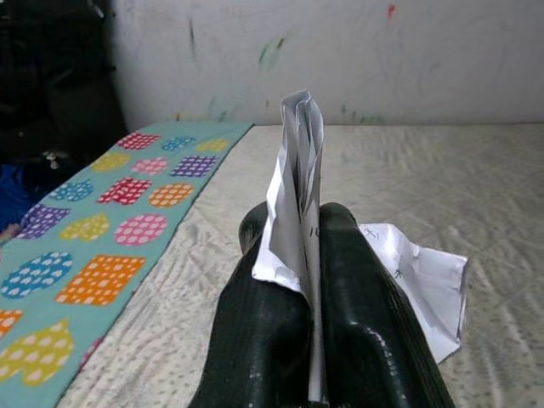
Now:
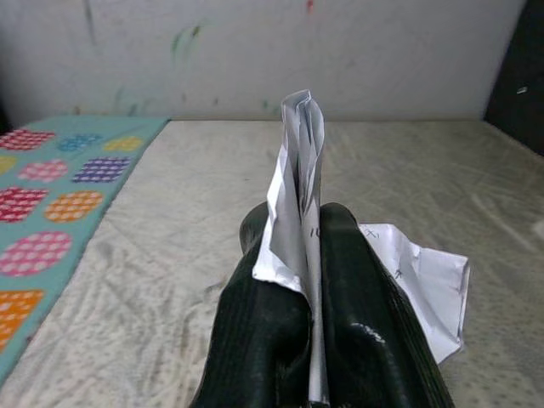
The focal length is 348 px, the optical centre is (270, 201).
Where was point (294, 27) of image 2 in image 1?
[374, 33]
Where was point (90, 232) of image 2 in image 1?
[181, 216]
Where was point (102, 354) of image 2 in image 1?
[184, 310]
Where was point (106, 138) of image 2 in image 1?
[199, 140]
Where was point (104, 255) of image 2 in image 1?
[191, 235]
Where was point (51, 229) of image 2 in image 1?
[152, 212]
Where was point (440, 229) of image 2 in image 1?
[519, 234]
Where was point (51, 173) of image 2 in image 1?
[155, 168]
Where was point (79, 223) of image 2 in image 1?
[173, 208]
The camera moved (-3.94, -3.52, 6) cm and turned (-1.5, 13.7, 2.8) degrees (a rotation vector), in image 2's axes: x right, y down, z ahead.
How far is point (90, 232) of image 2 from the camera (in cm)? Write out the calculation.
In image 1: (181, 216)
Lens distortion: small
With the camera's turn undone = (181, 216) rotated by (1.5, -13.7, -2.8) degrees = (86, 215)
Parallax in y = 215 - 232 = -17 px
Pixels from centre = 215 - 201 = 14 px
Depth = (focal length * move down - pixels from centre * move ahead) / parallax = (348 * (-3.52) - 14 * 6) / (-17) = (-1224.96 - 84) / (-17) = -1308.96 / (-17) = 77.0 cm
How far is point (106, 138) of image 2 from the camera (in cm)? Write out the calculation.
In image 1: (199, 140)
Lens distortion: small
With the camera's turn undone = (199, 140) rotated by (1.5, -13.7, -2.8) degrees = (102, 131)
Parallax in y = 131 - 138 = -7 px, too small to triangulate
Depth by eye: about 112.2 cm
